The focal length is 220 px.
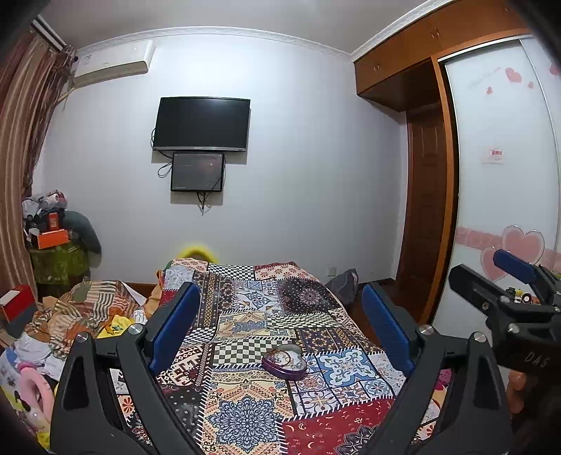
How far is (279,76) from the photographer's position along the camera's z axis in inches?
61.44

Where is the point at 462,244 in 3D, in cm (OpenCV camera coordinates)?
(105.6, 11.3, 91.9)

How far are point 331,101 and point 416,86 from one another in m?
0.830

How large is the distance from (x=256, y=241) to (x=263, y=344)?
50.18 inches

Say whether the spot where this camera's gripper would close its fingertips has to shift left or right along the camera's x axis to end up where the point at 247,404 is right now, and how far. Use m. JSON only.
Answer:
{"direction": "left", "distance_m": 0.063}

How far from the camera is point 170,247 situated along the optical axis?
1.547 meters

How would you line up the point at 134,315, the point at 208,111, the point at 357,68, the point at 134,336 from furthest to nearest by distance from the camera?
the point at 357,68, the point at 208,111, the point at 134,315, the point at 134,336

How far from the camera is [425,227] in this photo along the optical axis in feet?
5.873

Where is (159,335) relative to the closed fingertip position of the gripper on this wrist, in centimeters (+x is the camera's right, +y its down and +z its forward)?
(-5.1, 1.2, -5.9)

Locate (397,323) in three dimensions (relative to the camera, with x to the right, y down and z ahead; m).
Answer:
(0.053, 0.044, 0.080)

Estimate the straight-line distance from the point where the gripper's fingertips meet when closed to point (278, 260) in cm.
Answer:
172.8

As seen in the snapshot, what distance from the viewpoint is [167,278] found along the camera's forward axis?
31.37 inches

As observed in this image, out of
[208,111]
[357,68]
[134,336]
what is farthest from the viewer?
[357,68]

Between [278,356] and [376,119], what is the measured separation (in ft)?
7.452

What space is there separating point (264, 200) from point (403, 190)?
1555mm

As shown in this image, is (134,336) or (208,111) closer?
(134,336)

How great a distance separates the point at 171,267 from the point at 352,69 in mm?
2385

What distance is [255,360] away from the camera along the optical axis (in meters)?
0.434

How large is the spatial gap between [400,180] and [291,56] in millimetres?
1728

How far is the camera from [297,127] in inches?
66.36

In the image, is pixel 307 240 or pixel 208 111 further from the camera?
pixel 307 240

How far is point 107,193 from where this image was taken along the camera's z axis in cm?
130.1

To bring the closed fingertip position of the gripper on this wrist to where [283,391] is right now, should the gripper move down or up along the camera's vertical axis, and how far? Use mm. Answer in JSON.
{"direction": "down", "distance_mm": 300}

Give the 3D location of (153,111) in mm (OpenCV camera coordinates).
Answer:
(-1021, -914, 1317)

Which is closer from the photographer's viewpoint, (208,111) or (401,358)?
(401,358)

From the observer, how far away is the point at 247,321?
700 millimetres

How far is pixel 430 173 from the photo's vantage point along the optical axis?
1.718 m
